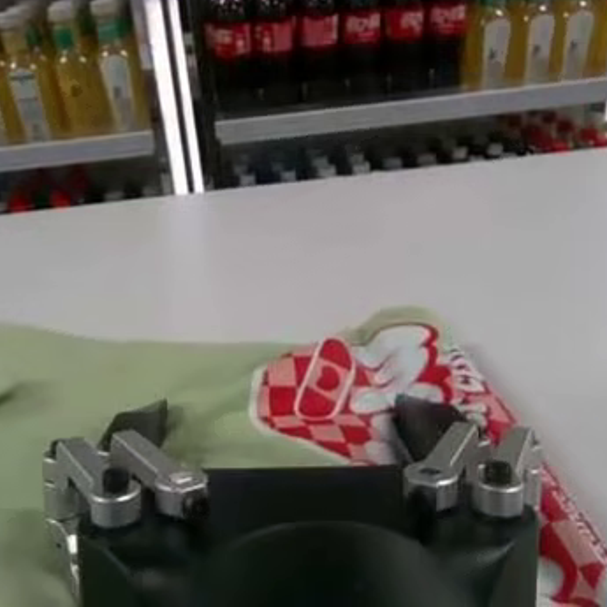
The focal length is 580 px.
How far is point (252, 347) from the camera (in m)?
0.26
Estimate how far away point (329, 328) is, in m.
0.28
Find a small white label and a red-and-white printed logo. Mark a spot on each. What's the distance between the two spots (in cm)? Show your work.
Small white label: at (23, 80), depth ≈ 91.3 cm
Red-and-white printed logo: at (363, 21), depth ≈ 92.7 cm
Gap in the image plane ≈ 55.2 cm
Depth gap = 92.7 - 91.3 = 1.4 cm
Distance = √(gap in the image plane² + depth gap²) = √(55.2² + 1.4²) = 55.2 cm
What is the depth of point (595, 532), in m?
0.17
